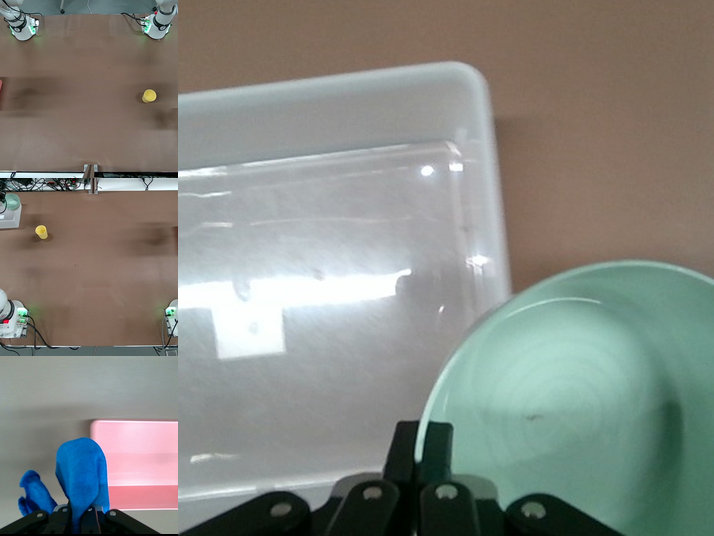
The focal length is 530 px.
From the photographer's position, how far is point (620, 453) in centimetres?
19.8

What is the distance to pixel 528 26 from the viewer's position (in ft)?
1.164

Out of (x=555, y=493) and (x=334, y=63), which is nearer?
(x=555, y=493)

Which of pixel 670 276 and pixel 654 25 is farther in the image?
pixel 654 25

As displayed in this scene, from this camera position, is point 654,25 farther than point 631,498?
Yes

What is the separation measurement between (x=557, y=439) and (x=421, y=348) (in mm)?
162

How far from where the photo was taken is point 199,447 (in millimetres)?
350

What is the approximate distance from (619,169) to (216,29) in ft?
0.945

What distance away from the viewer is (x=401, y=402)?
0.348 m

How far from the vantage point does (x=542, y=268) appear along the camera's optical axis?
13.75 inches

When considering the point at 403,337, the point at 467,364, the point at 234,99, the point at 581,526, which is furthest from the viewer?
the point at 403,337

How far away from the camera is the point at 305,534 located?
11.0 centimetres

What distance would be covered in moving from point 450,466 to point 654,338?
9.6 centimetres

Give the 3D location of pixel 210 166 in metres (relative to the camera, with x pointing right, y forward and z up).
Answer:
(-0.157, 0.352, 0.068)

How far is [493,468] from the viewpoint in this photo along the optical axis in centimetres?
19.4

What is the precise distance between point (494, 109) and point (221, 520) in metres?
0.303

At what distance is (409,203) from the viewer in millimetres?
351

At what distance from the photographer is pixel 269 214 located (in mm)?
353

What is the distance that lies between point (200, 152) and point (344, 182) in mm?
90

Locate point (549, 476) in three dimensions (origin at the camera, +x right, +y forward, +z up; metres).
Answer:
(0.039, 0.198, -0.080)

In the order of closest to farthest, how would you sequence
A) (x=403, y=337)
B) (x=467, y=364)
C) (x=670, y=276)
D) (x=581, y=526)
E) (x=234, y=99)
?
(x=581, y=526)
(x=670, y=276)
(x=467, y=364)
(x=234, y=99)
(x=403, y=337)

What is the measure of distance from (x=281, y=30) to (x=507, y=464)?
31.5 centimetres

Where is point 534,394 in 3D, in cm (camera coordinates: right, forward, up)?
(3.3, 19.7, -4.7)
